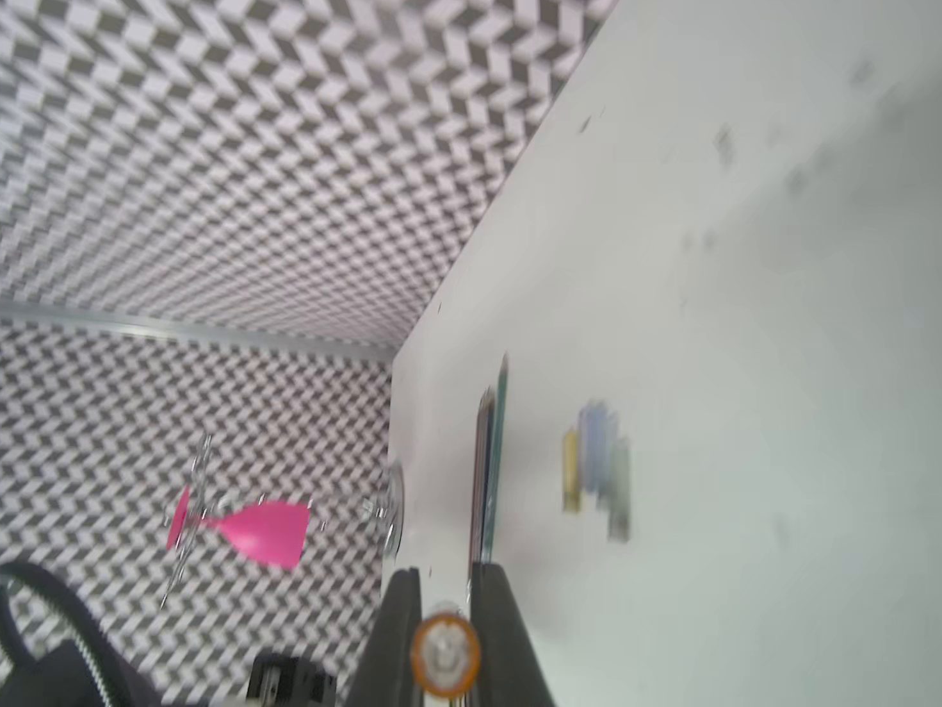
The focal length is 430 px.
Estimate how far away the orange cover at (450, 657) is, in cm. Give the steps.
True size ≈ 1.1 cm
Edge pixels: (410, 657), (480, 657)
Apparent size = 480 − 410 = 70 px
Distance = focal length × true size ÷ apparent size = 430 × 1.1 ÷ 70 = 6.8 cm
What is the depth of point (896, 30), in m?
0.143
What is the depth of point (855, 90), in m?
0.153
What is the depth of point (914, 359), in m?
0.129
